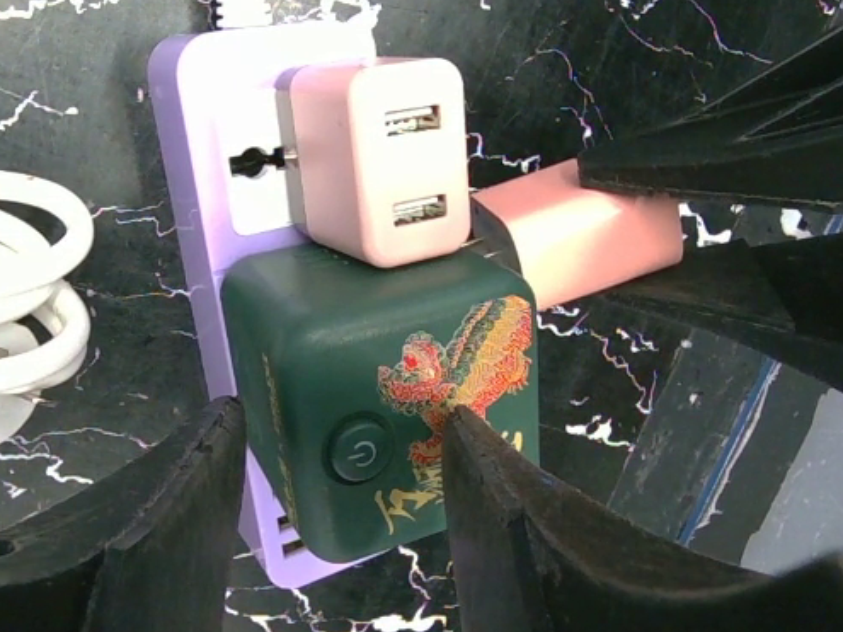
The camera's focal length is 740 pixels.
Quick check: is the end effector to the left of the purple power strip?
No

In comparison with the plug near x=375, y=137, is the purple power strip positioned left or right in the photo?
Left

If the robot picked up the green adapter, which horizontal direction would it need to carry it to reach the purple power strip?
Left

